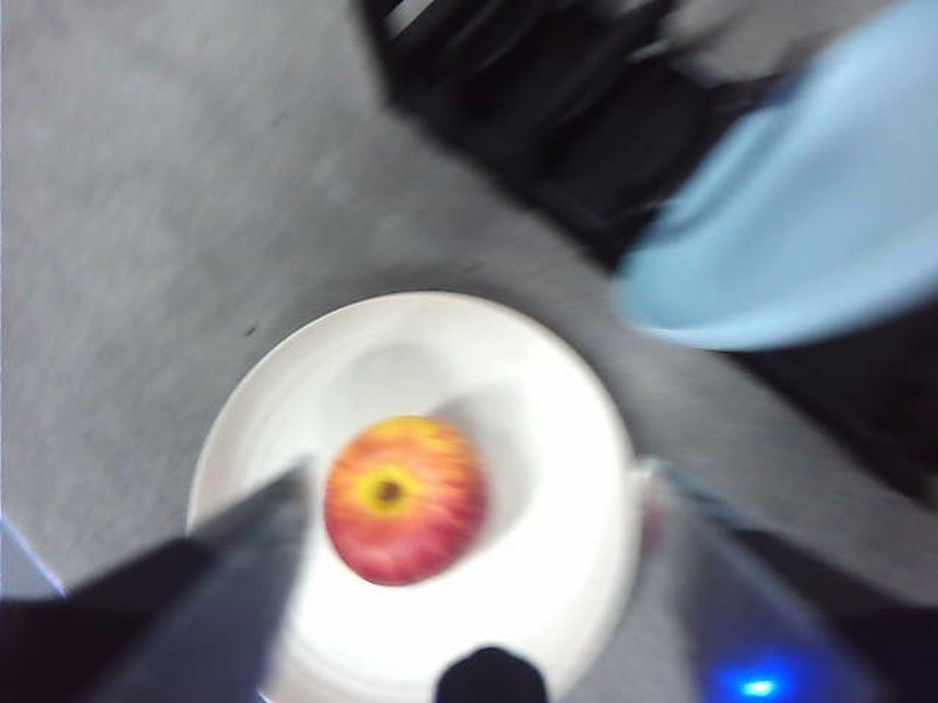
Give your best guess for how wide the apple is. In centimetres, please. -> The real-world width of the apple is close to 6.5 centimetres.
Now determine: the cream plate or the apple, which is farther from the camera? -> In terms of distance to the camera, between the cream plate and the apple the larger belongs to the cream plate.
what's the real distance the apple at 405,491 to the cream plate at 543,582
In centimetres, please. -> The Euclidean distance from the apple at 405,491 to the cream plate at 543,582 measures 9.1 centimetres.
